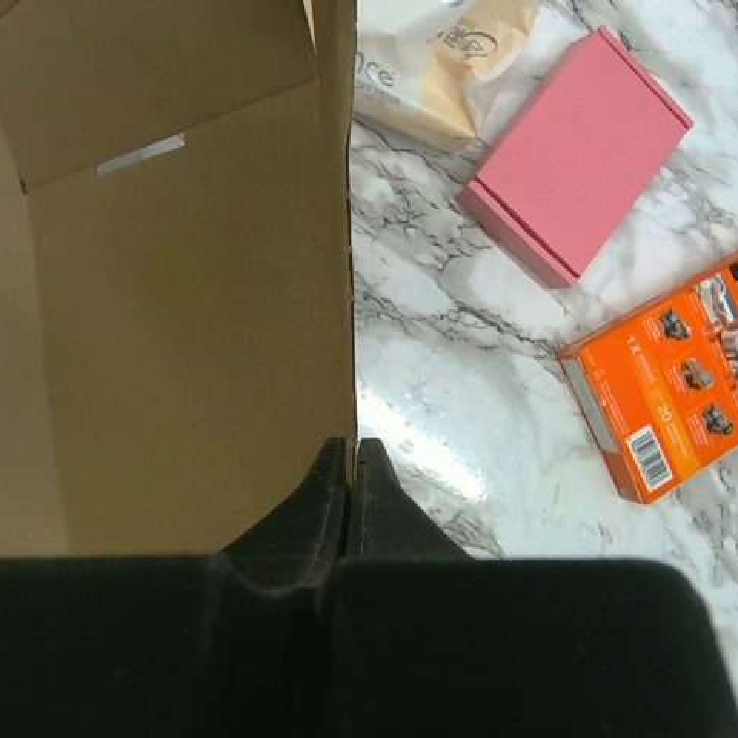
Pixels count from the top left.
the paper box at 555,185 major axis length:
13 cm.
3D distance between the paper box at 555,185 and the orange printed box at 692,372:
14 cm.
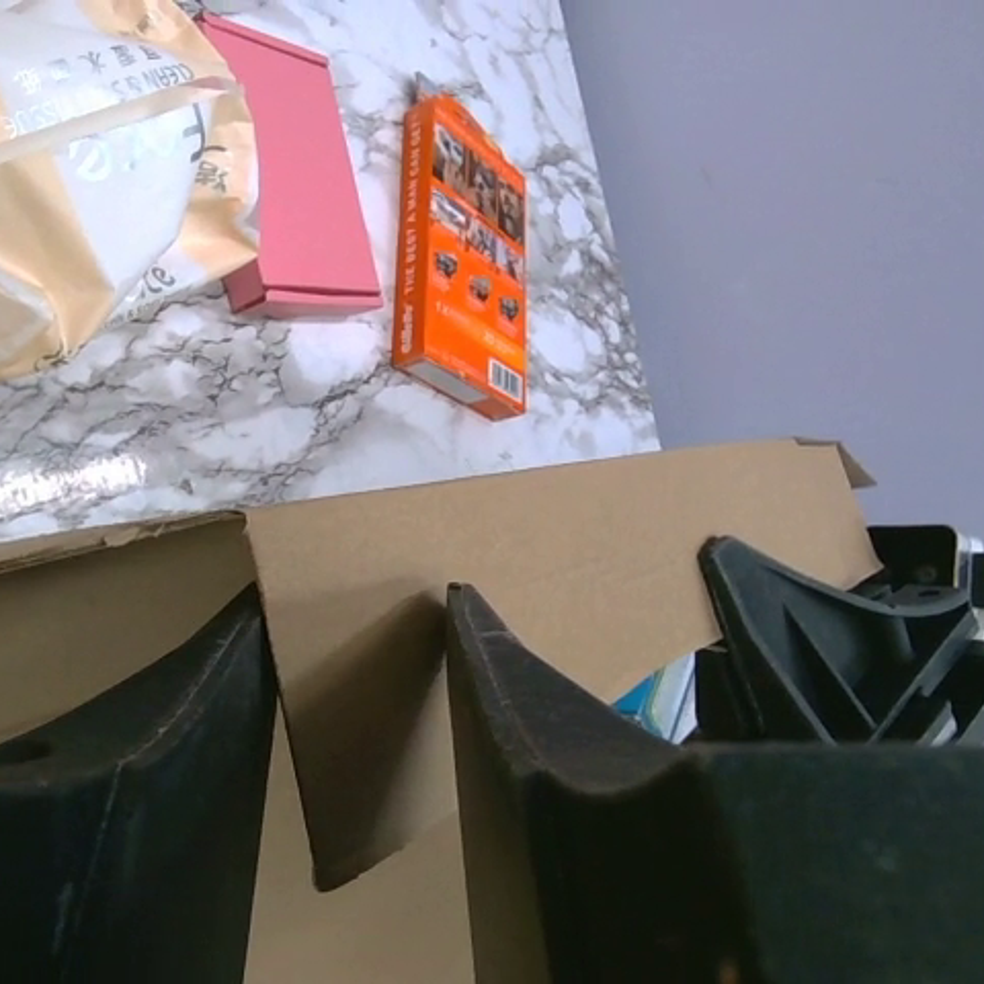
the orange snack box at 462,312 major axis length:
19 cm.
